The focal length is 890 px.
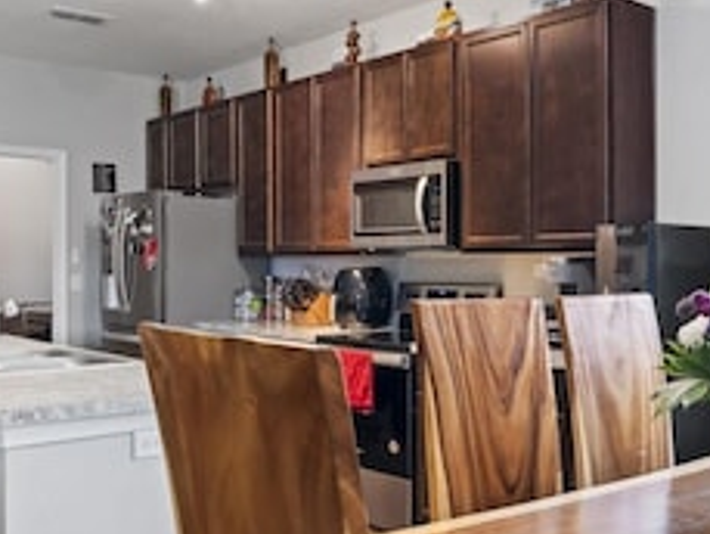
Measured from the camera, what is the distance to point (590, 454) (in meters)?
2.00

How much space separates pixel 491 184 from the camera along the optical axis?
392 cm

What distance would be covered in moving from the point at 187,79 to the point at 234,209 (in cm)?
147

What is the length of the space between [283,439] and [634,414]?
1.52 metres

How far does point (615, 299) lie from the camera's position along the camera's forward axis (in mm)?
2125

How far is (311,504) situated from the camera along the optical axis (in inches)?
32.9

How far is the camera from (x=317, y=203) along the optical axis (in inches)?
199

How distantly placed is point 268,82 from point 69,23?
1145mm

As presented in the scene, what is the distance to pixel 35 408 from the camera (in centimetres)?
206

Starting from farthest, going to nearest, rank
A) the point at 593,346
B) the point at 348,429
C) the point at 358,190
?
the point at 358,190, the point at 593,346, the point at 348,429

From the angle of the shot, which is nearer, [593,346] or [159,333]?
[159,333]

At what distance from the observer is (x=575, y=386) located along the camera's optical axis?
2.01 metres

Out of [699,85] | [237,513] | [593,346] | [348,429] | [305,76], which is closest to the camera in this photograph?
[348,429]

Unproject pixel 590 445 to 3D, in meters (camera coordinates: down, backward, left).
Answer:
(0.41, -2.01, -0.55)

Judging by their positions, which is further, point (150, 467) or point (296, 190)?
point (296, 190)

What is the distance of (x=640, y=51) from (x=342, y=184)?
6.14 feet

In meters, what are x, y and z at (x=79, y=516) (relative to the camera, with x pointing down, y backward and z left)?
(0.61, -2.28, 0.66)

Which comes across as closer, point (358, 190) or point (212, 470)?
point (212, 470)

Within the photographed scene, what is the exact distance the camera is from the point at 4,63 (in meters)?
6.16

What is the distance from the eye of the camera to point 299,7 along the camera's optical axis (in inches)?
192

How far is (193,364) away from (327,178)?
13.3 ft

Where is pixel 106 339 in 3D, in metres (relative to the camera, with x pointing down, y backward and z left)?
(0.49, -6.23, 1.63)

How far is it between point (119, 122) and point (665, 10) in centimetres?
429
